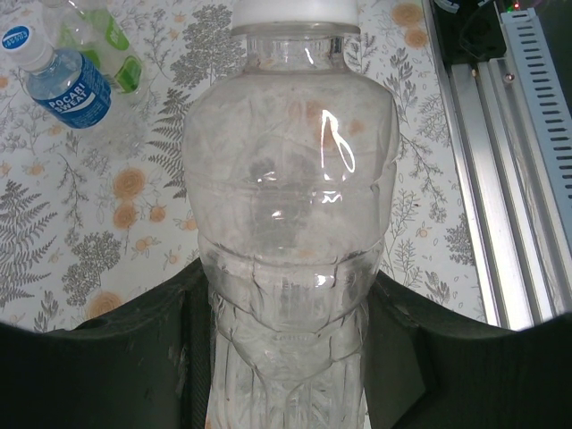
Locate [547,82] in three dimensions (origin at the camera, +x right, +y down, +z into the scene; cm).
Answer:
(30.1, -15.1, 39.4)

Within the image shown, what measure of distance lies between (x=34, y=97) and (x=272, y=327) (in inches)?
13.83

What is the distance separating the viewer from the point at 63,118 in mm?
337

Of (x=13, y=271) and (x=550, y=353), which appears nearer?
(x=550, y=353)

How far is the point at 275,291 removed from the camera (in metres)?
0.082

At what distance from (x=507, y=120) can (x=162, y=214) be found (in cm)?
40.0

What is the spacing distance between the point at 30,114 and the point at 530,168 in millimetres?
615

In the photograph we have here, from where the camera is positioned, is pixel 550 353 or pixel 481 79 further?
pixel 481 79

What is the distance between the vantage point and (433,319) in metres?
0.076

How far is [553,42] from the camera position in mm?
410

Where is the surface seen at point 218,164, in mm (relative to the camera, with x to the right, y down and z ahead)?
(-15, -12, 80)

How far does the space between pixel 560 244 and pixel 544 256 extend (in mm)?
21

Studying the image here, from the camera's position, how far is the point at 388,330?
0.083m

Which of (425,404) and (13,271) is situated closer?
(425,404)

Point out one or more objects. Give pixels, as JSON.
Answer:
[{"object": "clear bottle", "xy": [286, 206]}]

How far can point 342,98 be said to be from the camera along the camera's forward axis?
77mm

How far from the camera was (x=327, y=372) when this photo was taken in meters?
0.090

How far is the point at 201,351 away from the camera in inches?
4.39
